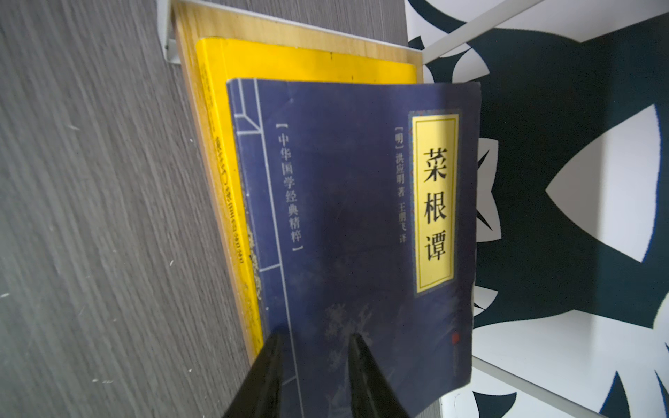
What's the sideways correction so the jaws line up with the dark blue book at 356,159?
right by 0.019 metres
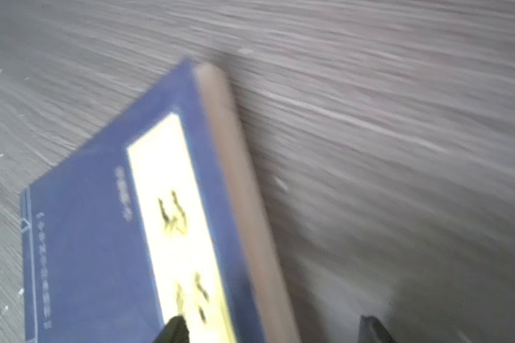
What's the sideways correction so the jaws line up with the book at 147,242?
left by 0.046 metres
